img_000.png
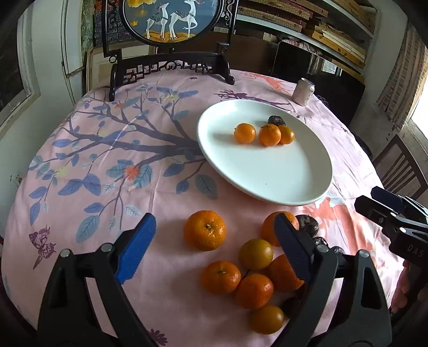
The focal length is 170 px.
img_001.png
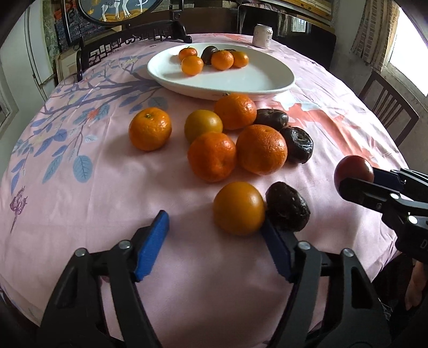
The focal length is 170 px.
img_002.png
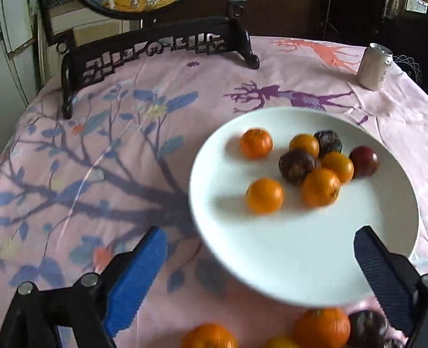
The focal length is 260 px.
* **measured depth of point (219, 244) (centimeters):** 21.6
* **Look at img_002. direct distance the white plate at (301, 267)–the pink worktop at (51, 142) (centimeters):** 39.5
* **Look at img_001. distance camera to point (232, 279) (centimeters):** 9.4
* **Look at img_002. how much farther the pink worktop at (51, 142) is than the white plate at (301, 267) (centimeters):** 13.7
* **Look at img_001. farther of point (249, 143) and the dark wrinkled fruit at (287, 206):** point (249, 143)
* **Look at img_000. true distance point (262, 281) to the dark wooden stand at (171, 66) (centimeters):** 55.5
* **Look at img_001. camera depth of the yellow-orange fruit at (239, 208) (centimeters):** 9.7
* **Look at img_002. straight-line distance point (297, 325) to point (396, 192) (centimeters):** 19.7
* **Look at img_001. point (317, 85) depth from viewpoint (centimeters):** 28.3
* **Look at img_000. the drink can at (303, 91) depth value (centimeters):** 44.4
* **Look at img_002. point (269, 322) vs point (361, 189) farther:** point (361, 189)
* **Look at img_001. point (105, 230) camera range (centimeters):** 10.8
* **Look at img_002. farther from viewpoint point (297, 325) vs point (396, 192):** point (396, 192)
